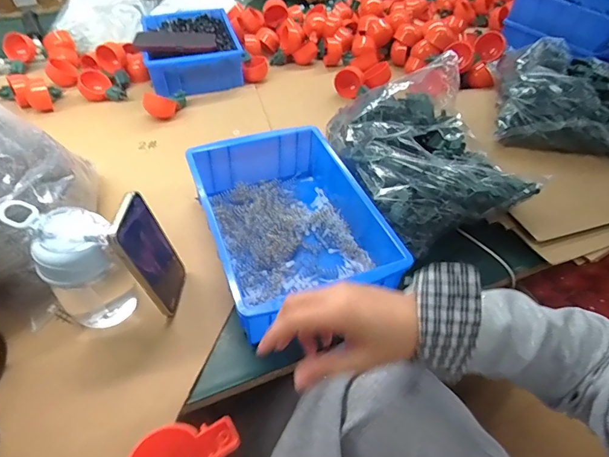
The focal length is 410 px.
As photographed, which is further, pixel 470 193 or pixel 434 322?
pixel 470 193

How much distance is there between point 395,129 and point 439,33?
0.452 meters

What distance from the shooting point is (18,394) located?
428 millimetres

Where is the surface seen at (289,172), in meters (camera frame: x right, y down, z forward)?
(-0.024, -0.092, 0.670)

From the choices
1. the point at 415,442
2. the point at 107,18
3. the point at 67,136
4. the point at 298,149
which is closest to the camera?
the point at 415,442

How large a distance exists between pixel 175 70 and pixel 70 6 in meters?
0.527

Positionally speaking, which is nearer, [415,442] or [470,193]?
[415,442]

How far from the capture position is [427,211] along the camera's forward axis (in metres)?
0.543

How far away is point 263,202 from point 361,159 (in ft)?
0.512

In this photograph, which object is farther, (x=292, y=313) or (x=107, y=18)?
(x=107, y=18)

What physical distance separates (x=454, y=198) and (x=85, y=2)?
112.8 centimetres

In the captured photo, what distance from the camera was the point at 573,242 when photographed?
0.588 m

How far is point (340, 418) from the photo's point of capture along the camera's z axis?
415 mm

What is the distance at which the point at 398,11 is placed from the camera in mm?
1069

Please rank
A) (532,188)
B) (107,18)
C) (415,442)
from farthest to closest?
(107,18) > (532,188) > (415,442)

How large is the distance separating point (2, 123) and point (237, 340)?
384mm

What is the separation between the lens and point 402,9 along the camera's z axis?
1.074 m

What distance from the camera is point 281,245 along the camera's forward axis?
0.555 m

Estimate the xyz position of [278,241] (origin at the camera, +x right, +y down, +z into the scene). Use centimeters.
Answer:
(-3.5, 1.8, 55.7)

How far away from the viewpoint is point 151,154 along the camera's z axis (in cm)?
73.9

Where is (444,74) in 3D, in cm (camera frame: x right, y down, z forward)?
(22.9, -25.4, 67.9)

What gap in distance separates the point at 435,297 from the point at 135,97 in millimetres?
816

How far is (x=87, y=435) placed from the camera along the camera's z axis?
41.4 centimetres
